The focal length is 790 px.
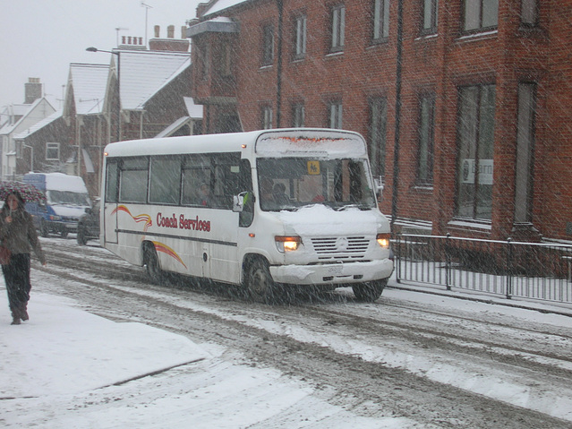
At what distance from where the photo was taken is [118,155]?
18.4 meters

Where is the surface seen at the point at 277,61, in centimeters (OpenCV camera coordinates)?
(-35, -594, 3078)

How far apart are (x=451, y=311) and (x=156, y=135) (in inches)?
1632

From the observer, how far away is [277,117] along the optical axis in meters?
30.7

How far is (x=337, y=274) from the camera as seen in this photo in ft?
42.4

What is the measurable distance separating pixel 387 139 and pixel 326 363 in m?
16.3

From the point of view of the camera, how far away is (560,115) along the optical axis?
59.5 feet

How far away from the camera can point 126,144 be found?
18.1m

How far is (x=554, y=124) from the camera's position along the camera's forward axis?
60.1ft

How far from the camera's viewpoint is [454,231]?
66.2ft

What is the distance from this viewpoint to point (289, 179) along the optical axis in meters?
13.5

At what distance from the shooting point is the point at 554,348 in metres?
9.69

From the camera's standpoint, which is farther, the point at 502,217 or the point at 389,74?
the point at 389,74

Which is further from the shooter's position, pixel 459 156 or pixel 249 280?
pixel 459 156

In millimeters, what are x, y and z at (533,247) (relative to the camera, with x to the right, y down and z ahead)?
(4489, 602, 14404)

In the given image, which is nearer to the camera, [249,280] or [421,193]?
[249,280]

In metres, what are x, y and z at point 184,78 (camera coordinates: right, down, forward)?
(-6.61, -8.90, 51.85)

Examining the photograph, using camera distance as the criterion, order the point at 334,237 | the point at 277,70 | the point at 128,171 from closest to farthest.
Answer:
the point at 334,237 → the point at 128,171 → the point at 277,70

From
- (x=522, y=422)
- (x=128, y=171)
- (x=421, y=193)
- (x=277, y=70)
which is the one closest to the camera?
(x=522, y=422)

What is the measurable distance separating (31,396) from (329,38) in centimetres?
2230

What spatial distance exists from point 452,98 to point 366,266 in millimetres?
8804

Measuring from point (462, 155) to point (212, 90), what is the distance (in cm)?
1681

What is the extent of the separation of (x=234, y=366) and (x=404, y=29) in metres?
17.1
